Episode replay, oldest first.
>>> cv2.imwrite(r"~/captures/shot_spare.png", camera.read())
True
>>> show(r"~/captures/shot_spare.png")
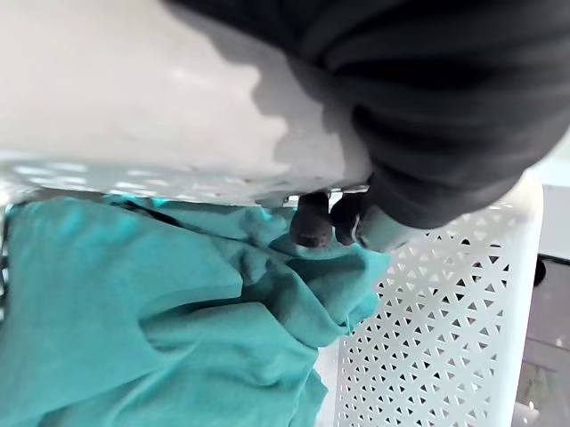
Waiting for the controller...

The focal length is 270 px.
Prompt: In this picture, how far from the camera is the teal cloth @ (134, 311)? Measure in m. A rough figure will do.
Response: 0.12

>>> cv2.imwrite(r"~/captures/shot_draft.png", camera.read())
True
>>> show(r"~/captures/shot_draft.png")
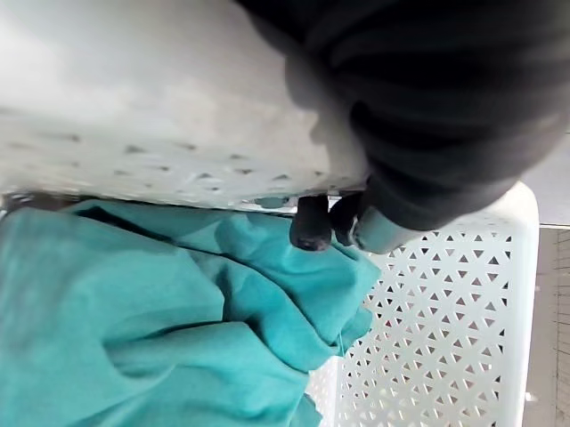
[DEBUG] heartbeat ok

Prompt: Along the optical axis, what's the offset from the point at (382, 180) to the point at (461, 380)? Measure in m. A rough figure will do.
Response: 0.12

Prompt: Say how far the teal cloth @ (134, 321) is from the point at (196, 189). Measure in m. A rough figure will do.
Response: 0.06

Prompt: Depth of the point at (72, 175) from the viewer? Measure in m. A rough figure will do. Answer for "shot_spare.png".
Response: 0.08

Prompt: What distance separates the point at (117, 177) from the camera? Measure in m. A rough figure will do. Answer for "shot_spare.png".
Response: 0.08

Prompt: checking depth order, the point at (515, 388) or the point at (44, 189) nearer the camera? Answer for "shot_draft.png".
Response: point at (44, 189)

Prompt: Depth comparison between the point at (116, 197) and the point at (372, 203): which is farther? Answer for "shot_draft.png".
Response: point at (116, 197)

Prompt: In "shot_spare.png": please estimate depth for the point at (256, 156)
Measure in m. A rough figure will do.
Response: 0.06

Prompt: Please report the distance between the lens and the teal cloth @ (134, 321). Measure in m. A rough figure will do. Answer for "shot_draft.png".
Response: 0.11

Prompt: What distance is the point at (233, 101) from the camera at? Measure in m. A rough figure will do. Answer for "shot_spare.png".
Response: 0.05

